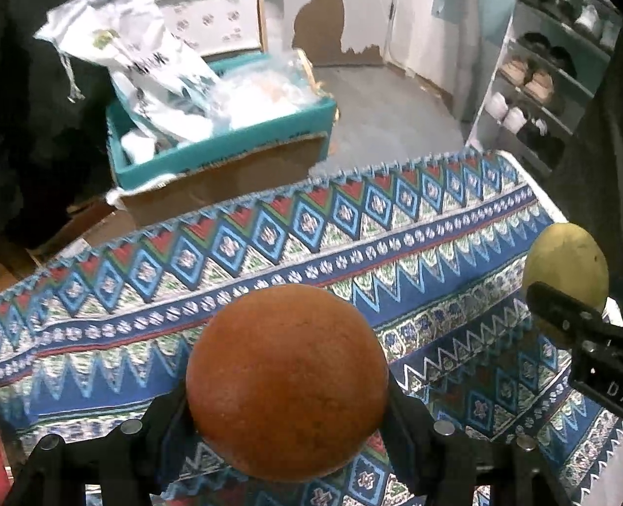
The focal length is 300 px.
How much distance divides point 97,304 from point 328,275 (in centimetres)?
19.7

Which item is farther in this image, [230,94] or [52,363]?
[230,94]

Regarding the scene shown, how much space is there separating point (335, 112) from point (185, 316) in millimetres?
399

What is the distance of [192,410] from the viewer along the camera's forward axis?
7.6 centimetres

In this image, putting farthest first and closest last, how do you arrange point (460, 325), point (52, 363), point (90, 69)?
point (90, 69), point (460, 325), point (52, 363)

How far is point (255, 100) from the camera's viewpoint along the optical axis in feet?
1.420

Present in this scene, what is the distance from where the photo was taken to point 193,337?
206 millimetres

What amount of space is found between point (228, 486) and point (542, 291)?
228 millimetres

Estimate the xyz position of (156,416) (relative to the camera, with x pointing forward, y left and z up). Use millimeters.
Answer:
(69, 44, -46)

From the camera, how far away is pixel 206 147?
378 millimetres

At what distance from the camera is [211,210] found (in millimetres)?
254

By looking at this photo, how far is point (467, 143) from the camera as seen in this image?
1094 mm

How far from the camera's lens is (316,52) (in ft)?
4.538

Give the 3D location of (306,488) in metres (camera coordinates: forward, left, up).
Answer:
(0.156, 0.000, -0.154)

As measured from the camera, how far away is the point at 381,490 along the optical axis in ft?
0.515

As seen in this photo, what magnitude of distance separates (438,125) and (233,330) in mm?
1389

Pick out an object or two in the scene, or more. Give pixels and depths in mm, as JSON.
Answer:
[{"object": "white sack", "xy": [135, 59], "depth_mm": 306}, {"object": "teal box", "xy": [238, 138], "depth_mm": 395}, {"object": "patterned tablecloth", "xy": [337, 251], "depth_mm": 261}]

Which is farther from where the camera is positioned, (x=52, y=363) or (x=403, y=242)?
(x=403, y=242)
